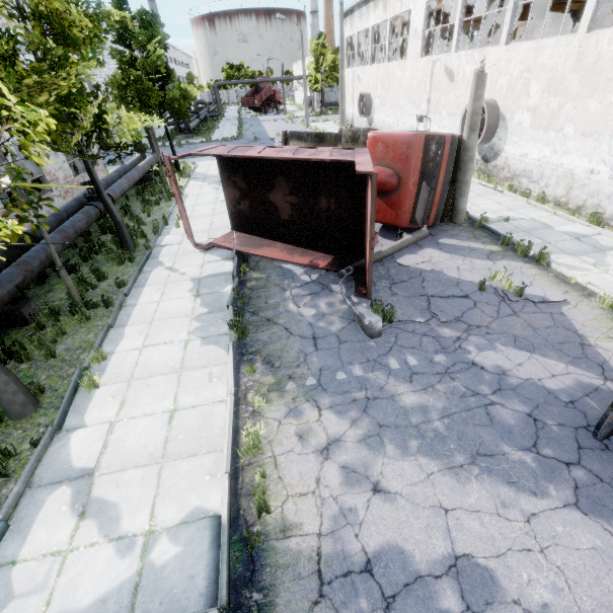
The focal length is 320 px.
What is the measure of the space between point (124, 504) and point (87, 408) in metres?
2.30

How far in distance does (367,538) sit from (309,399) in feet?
7.66

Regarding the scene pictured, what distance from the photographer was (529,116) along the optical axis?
1338 centimetres

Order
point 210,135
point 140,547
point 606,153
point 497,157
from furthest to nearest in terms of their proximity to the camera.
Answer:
point 210,135
point 497,157
point 606,153
point 140,547

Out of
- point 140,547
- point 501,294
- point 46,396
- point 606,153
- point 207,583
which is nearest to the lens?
point 207,583

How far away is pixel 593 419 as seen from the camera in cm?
509

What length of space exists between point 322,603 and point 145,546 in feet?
7.68

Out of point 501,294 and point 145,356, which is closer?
point 145,356

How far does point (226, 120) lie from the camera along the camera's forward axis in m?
56.4

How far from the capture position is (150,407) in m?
6.03

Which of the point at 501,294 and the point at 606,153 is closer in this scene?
the point at 501,294

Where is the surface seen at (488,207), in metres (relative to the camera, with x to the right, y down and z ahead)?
(7.50, -4.07, 13.23)

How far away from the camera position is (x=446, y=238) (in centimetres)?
1106

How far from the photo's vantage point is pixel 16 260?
8.91 meters

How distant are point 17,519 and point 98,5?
11.9 meters

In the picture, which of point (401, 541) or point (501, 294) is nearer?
point (401, 541)

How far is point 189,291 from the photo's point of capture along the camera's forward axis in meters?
9.43

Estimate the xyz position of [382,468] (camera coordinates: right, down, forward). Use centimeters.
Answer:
(112, 240, 473)

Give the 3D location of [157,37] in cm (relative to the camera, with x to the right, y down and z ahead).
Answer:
(-870, -1568, 1939)

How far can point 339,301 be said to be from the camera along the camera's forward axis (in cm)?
842

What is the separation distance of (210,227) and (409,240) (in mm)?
8085

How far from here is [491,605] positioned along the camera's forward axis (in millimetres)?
3413

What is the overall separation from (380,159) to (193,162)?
19.6 m
